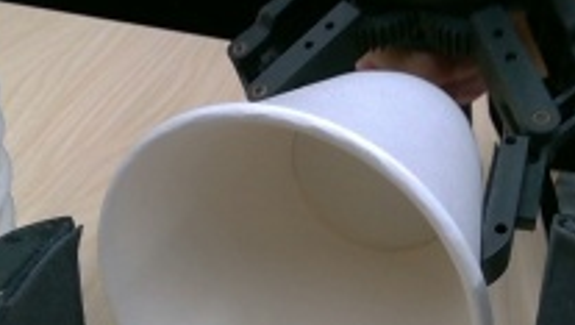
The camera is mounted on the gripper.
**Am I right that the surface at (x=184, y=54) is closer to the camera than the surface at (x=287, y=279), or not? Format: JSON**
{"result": false}

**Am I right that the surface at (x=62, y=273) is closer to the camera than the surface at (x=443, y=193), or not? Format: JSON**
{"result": true}

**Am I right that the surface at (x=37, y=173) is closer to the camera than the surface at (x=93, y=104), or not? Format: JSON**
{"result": true}

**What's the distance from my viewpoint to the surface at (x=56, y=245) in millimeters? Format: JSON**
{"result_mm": 86}

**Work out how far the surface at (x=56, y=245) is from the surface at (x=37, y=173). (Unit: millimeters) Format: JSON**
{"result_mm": 286}

